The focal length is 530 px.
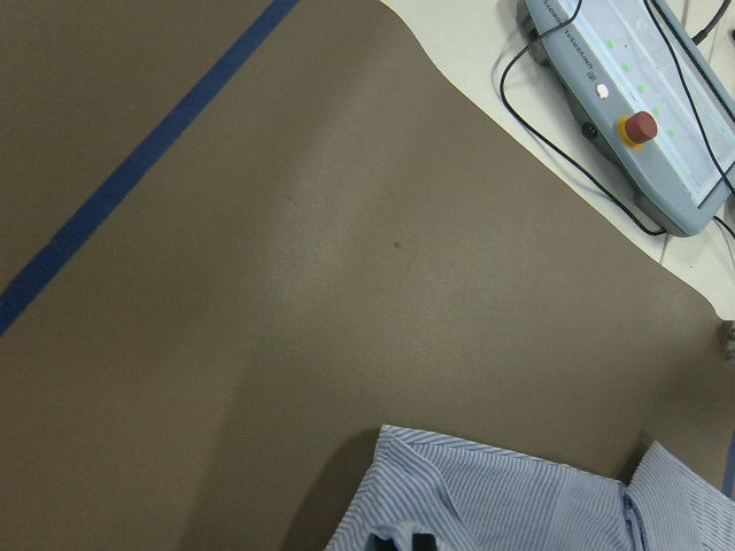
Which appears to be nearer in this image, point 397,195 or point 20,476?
point 20,476

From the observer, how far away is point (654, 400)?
1.107 feet

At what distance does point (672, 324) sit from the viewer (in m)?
0.364

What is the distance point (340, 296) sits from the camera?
259mm

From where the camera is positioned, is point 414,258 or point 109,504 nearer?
point 109,504

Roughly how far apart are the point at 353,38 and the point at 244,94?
80mm

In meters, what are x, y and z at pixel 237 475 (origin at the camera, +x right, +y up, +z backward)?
(-0.053, -0.081, -0.218)

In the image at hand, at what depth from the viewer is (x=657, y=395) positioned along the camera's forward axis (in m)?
0.340

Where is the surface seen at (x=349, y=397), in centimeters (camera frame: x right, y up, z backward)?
(-0.9, -5.5, -24.8)

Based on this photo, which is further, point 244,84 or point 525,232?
point 525,232

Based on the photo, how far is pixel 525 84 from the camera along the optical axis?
20.39 inches

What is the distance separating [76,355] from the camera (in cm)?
20.4

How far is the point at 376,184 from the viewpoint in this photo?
0.285 m

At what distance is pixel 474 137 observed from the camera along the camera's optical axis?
1.068 ft

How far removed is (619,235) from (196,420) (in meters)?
0.293

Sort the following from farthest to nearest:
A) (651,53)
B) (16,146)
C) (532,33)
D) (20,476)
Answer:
1. (651,53)
2. (532,33)
3. (16,146)
4. (20,476)

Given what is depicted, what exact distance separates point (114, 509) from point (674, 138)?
592 millimetres

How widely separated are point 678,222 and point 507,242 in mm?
310

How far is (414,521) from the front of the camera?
0.732 feet

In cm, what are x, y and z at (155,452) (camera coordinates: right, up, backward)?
(-8.2, -6.8, -20.7)

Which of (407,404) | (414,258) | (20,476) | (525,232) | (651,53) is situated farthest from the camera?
(651,53)

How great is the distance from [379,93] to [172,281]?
0.515 feet

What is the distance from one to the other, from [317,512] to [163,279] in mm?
119
